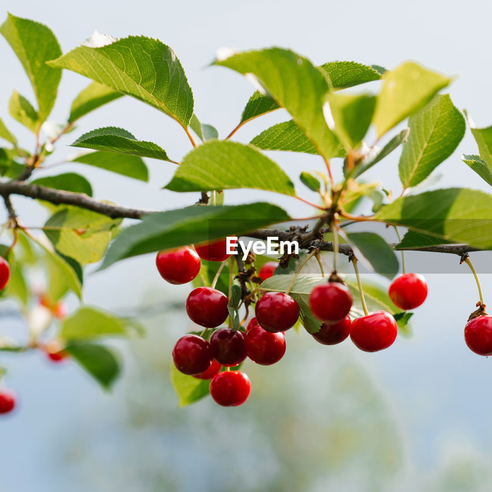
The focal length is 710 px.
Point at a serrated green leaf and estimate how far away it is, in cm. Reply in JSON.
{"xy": [137, 73], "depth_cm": 29.7}
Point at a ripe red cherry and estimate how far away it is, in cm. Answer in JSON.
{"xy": [178, 265], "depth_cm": 30.8}
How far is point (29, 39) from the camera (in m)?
0.368
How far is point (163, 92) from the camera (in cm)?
30.6
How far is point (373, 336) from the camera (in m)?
0.284
